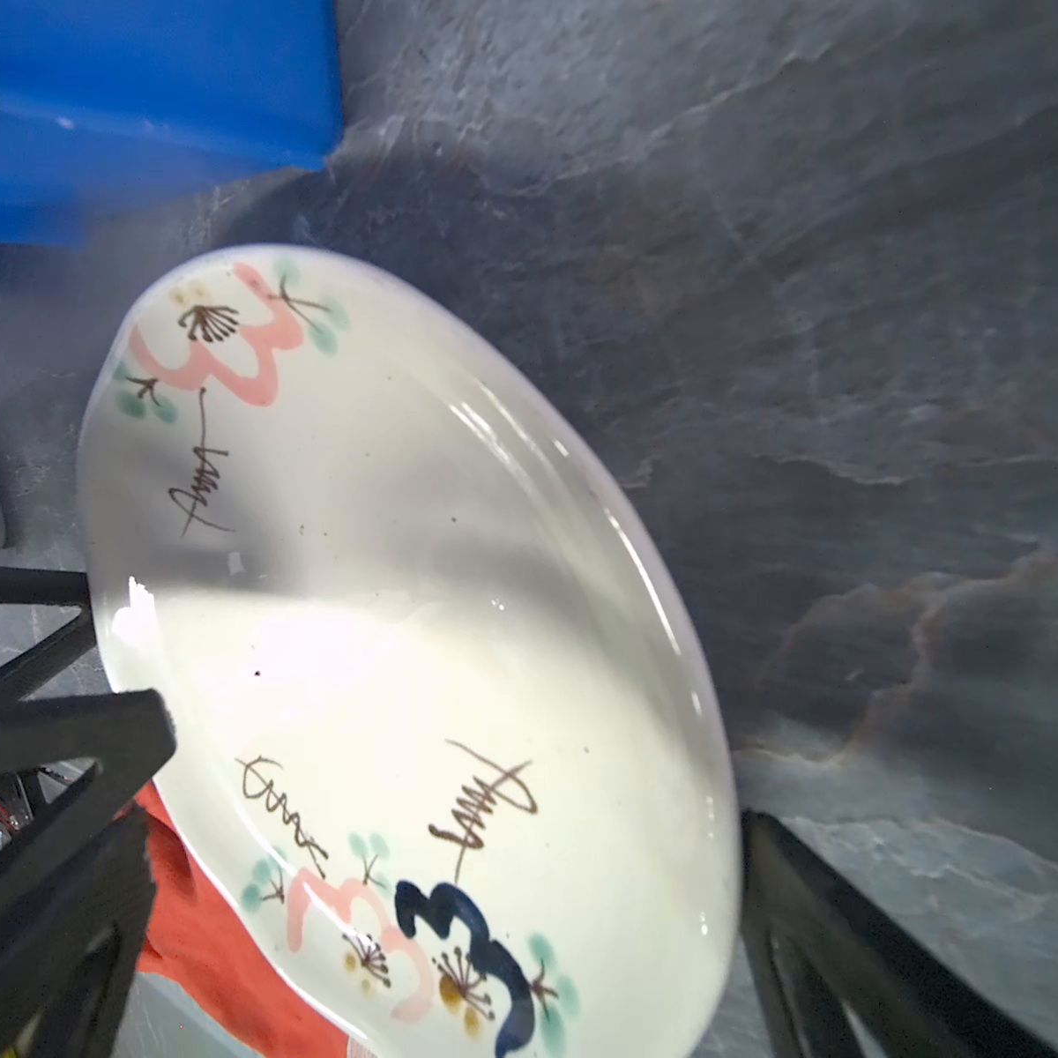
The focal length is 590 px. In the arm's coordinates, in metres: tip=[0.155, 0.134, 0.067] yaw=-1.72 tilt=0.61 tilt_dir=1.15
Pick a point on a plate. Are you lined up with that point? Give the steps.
Plate: at (381, 585)
Going straight down, the gripper lands at: (528, 726)
Error right in the image ≈ -0.040 m
Error up in the image ≈ 0.018 m
Image right, in the arm's axes = (cos(yaw), sin(yaw)) = (cos(-1.72), sin(-1.72)) = (-0.149, -0.989)
Image up, in the arm's axes = (-sin(yaw), cos(yaw)) = (0.989, -0.149)
Move = error right × image right + error up × image up = -0.040 × (-0.149, -0.989) + 0.018 × (0.989, -0.149) = (0.024, 0.037) m
New position = tip + move = (0.155, 0.134) + (0.024, 0.037) = (0.179, 0.171) m
Length of the move = √(0.024² + 0.037²) = 0.044 m
Lined up (within 0.02 m)? 0.044 ≥ 0.02, so no
